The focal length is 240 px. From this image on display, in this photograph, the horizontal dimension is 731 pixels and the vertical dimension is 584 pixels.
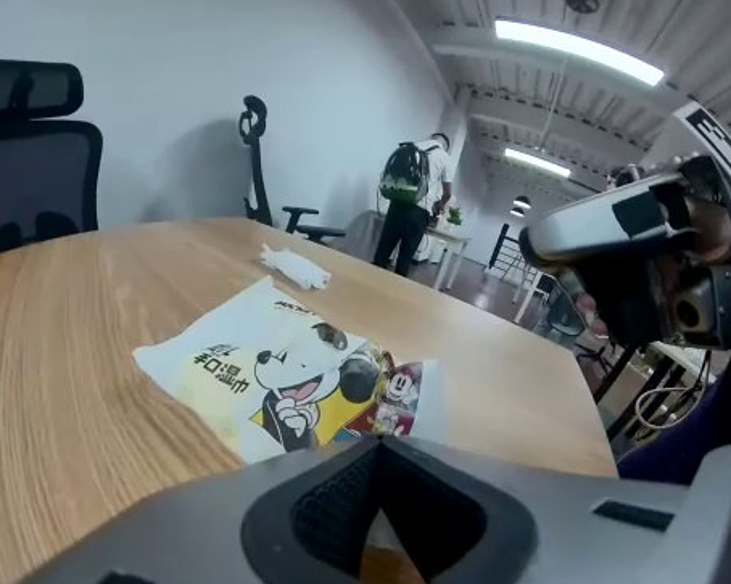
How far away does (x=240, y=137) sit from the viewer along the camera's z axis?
1219mm

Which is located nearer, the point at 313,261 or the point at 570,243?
the point at 570,243

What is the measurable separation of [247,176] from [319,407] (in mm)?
1634

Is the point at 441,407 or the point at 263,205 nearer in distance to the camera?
the point at 441,407

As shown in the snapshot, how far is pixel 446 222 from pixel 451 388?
2.940m

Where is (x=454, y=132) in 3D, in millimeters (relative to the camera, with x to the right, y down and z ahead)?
(1440, -2670, 3576)

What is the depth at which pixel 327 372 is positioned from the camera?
4.34 inches

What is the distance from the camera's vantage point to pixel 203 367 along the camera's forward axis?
110mm

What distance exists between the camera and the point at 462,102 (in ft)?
11.095

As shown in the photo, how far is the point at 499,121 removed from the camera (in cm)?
351.6

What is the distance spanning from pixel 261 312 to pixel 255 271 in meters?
0.174

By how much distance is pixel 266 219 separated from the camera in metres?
1.186

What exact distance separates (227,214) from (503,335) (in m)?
1.547

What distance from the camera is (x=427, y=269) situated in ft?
13.015

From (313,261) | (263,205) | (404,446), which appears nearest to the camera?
(404,446)

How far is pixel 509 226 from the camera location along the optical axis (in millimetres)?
4824

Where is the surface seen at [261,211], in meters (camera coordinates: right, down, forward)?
(-0.517, -0.410, 1.158)

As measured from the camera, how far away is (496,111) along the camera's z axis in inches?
136.65

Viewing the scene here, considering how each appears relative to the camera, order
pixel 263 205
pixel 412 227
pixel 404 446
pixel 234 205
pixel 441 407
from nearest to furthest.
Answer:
pixel 404 446 → pixel 441 407 → pixel 263 205 → pixel 234 205 → pixel 412 227

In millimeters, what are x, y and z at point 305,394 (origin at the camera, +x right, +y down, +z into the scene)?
(-27, 45, 99)

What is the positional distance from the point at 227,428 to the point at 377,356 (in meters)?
0.089

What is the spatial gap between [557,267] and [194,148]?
1.525 m

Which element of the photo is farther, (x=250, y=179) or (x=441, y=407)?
(x=250, y=179)
